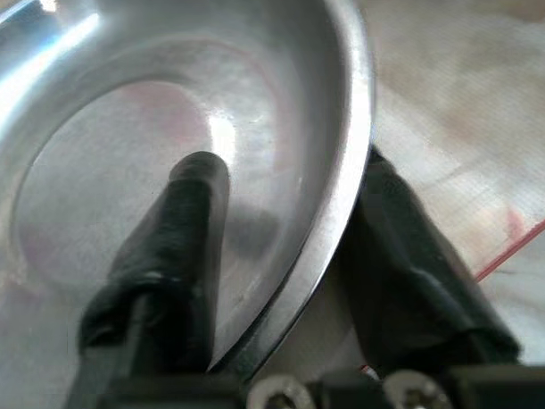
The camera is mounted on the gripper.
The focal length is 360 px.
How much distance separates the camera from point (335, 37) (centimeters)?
8.6 centimeters
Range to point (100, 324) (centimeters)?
7.2 centimeters
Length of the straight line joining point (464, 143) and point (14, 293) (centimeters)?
14.9 centimeters
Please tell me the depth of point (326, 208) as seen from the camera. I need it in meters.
0.065 meters
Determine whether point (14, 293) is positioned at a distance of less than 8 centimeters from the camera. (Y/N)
N
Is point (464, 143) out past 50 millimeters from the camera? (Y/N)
Y
